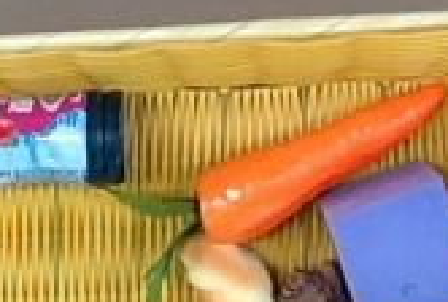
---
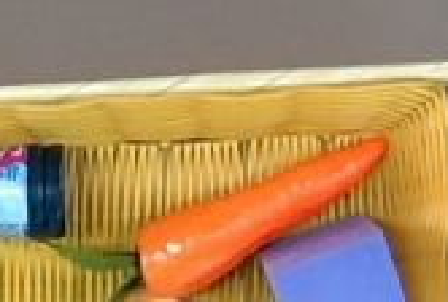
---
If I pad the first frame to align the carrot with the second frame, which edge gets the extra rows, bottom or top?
Top.
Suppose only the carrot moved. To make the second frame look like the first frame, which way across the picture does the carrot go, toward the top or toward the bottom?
Toward the top.
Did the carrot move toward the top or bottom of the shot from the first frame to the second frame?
Bottom.
